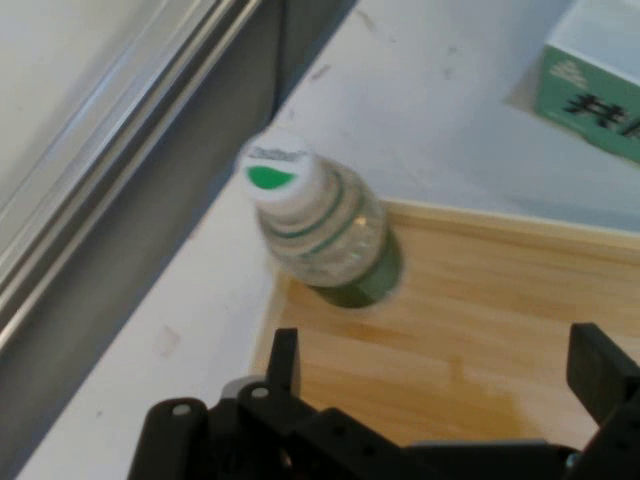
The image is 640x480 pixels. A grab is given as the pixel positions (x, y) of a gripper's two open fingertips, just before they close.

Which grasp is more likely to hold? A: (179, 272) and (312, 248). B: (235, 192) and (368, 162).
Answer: B

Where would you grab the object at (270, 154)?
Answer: [[255, 250], [356, 154]]

